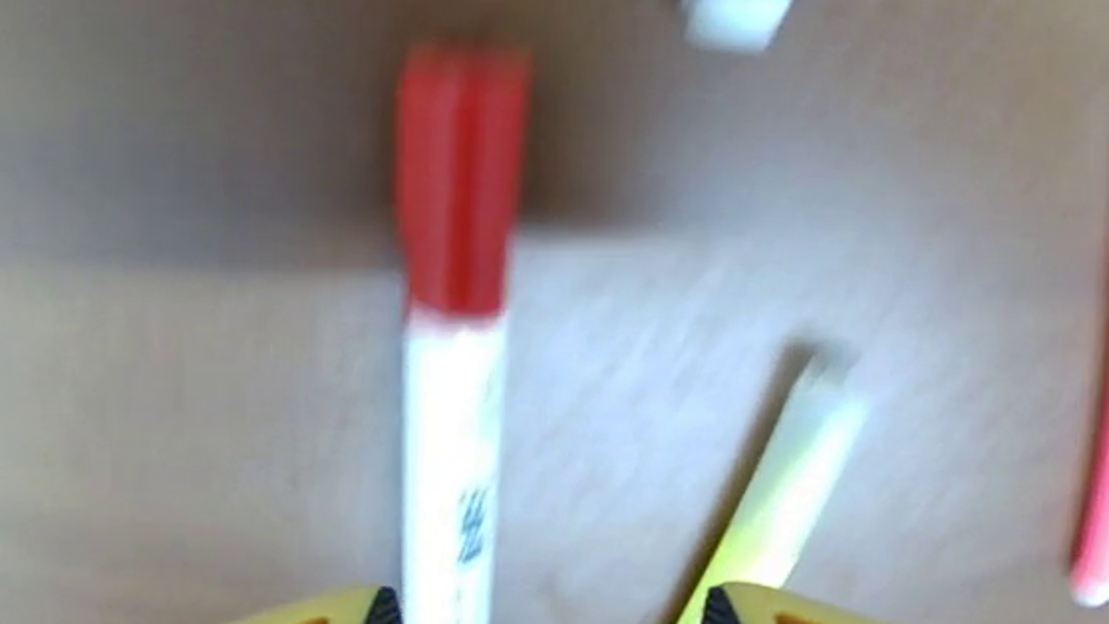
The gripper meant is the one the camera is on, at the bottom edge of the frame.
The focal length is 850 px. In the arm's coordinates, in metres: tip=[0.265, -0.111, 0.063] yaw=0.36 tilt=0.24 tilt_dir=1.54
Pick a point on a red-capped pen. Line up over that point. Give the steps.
Red-capped pen: pixel (454, 444)
Going straight down, the gripper lands at: (545, 399)
Error right in the picture ≈ -0.015 m
Error up in the picture ≈ -0.001 m
Picture right, in the arm's axes = (cos(yaw), sin(yaw)) = (cos(0.36), sin(0.36)) = (0.936, 0.352)
Picture up, in the arm's axes = (-sin(yaw), cos(yaw)) = (-0.352, 0.936)
Move = error right × picture right + error up × picture up = -0.015 × (0.936, 0.352) + (-0.001) × (-0.352, 0.936) = (-0.014, -0.006) m
Goal = tip + move = (0.265, -0.111) + (-0.014, -0.006) = (0.251, -0.117) m
Length of the move = √((-0.014)² + (-0.006)²) = 0.015 m
Lined up before moving (within 0.02 m)? 0.015 < 0.02, so yes
